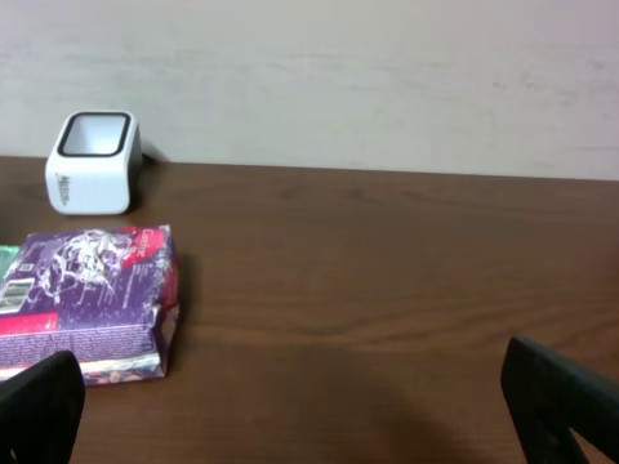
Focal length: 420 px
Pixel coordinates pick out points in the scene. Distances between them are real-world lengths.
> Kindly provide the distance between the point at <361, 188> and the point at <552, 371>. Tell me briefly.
Roughly 49.2 cm.
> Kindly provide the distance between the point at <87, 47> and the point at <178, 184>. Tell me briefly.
Roughly 21.3 cm.
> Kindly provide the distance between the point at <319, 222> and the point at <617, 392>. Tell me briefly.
Roughly 41.6 cm.
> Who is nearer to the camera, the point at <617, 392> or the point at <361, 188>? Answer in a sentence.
It looks like the point at <617, 392> is nearer.
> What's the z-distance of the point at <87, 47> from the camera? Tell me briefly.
Approximately 51.9 cm.
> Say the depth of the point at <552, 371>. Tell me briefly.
Approximately 8.0 cm.
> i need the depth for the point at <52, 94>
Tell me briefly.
Close to 54.6 cm.
